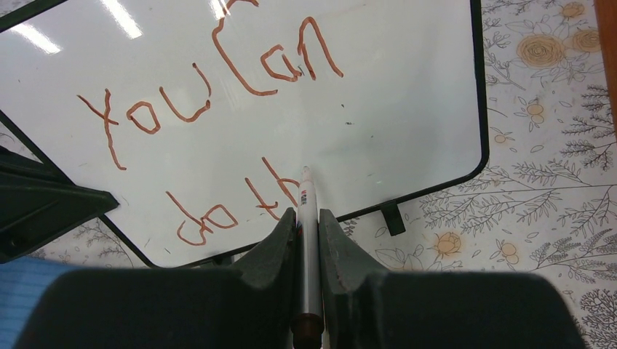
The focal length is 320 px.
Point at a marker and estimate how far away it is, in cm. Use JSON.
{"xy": [307, 320], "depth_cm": 8.3}
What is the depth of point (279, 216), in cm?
25.8
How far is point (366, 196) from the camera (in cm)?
25.2
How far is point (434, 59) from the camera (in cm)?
19.5
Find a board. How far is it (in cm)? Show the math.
Position in the image: (178, 102)
Opposite edges: (19, 133), (485, 133)
Span in pixels = 485 - 19 = 466 px
True span ≈ 32.1 cm
Distance from the camera = focal length × true span / span in pixels = 320 × 32.1 / 466 = 22.0 cm
